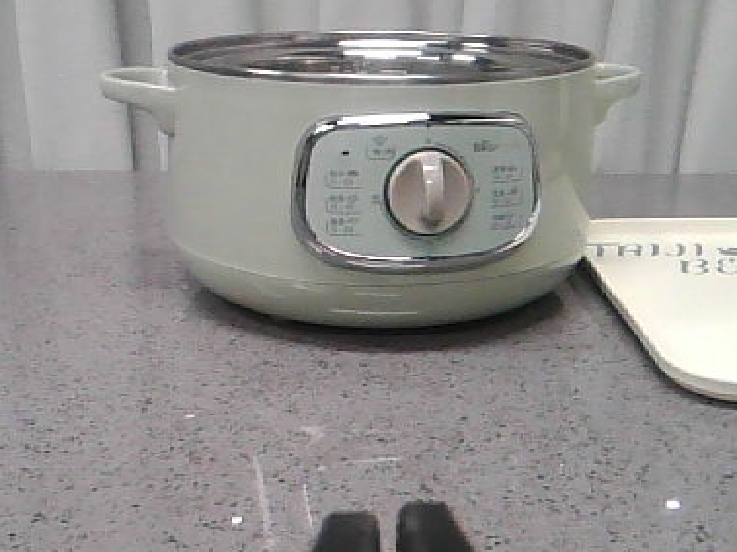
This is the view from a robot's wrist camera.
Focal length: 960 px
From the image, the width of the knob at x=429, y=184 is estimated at 4 centimetres.
